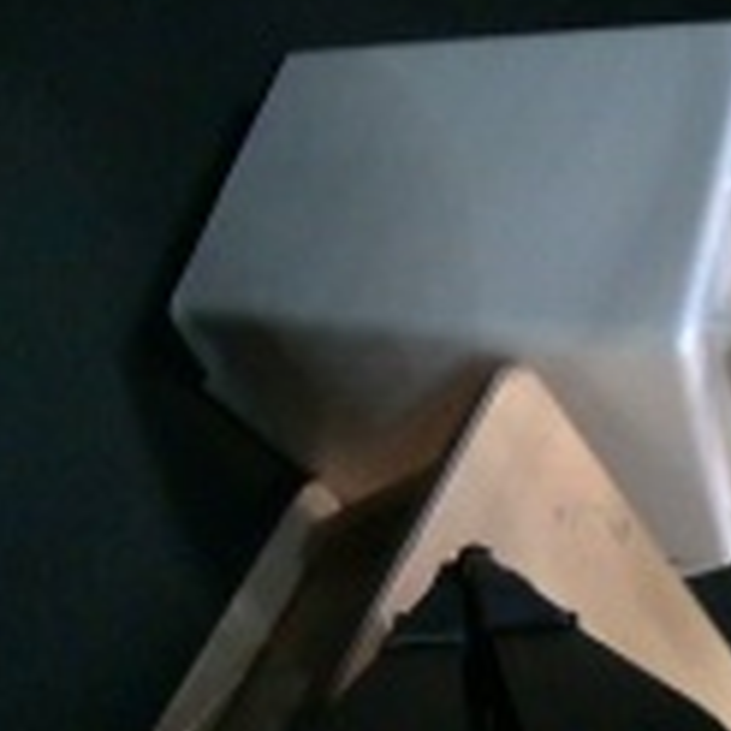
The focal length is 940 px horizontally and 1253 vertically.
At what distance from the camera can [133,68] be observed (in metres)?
0.273

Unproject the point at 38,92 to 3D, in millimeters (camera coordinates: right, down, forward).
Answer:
(-86, -54, 259)

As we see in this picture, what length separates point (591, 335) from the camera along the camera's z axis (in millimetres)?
176

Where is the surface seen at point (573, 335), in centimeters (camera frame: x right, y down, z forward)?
(4.0, -0.4, 17.8)

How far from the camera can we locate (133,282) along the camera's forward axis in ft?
0.859

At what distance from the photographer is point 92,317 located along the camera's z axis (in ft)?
0.835

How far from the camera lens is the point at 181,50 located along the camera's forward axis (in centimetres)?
28.1

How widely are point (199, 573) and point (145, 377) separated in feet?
0.139

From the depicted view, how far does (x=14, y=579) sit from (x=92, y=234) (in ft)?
0.234

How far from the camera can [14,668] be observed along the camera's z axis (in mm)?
230

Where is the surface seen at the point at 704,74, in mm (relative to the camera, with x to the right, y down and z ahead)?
(72, -46, 195)

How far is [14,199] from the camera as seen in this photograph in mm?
251

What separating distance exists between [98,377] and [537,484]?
5.20 inches

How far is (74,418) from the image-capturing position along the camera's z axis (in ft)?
0.813

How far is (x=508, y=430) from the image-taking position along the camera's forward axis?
16.9 cm
